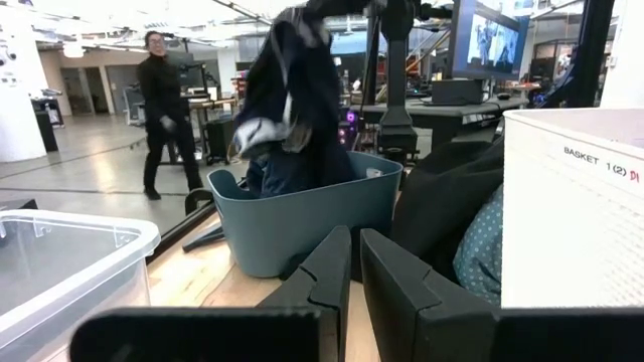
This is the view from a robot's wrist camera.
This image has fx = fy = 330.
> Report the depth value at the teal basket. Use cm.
36.7 cm
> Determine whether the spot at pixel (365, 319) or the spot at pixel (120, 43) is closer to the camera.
the spot at pixel (365, 319)
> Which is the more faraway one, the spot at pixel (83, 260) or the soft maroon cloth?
This photo doesn't show any soft maroon cloth.
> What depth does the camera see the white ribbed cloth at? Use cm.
This image doesn't seem to have a white ribbed cloth in it.
